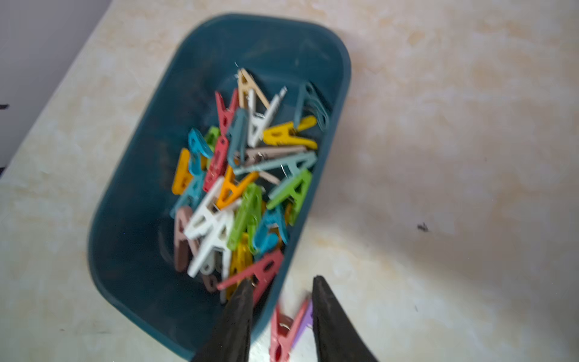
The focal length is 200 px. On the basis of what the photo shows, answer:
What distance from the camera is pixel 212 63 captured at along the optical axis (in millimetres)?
217

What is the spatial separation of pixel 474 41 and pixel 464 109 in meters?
0.07

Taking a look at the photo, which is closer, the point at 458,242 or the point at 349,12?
the point at 458,242

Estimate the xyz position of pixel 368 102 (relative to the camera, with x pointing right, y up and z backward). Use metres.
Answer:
(0.087, 0.073, -0.210)

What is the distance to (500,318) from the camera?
151mm

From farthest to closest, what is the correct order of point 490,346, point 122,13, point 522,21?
point 122,13, point 522,21, point 490,346

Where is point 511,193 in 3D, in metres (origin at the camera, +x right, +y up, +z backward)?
(0.189, -0.013, -0.168)

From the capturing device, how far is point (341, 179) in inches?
7.77

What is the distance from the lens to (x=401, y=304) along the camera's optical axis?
0.16 m

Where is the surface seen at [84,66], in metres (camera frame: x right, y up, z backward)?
(-0.317, 0.164, -0.322)

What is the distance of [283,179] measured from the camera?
0.20 m

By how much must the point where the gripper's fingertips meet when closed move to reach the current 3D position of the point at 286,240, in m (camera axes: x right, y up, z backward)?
(0.001, 0.000, -0.079)

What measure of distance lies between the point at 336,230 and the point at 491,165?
5.67 inches

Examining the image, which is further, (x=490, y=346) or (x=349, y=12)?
(x=349, y=12)

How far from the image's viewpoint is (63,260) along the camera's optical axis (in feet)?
0.80

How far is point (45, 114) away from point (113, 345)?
0.34 metres

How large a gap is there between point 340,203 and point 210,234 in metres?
0.12

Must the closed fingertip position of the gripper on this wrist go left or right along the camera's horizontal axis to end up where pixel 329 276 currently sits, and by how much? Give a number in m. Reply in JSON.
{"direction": "right", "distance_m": 0.039}

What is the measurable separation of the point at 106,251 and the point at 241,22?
0.726 ft

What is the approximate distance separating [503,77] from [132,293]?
369 mm

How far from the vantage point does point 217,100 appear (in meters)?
0.23

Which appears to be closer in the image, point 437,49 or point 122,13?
point 437,49

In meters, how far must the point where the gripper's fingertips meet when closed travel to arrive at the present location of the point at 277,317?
0.10

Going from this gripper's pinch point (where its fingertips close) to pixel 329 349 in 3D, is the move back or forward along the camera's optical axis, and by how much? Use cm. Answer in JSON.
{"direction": "back", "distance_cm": 2.5}

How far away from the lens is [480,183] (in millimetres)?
174

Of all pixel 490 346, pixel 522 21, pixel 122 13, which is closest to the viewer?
pixel 490 346

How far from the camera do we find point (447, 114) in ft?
0.63
